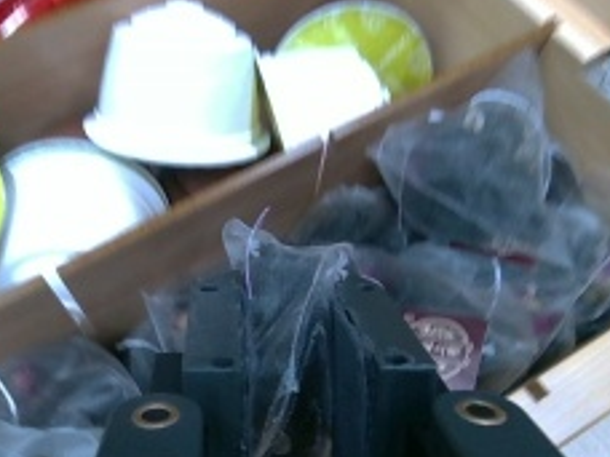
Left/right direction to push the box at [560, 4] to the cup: left.
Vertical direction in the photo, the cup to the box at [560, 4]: up.
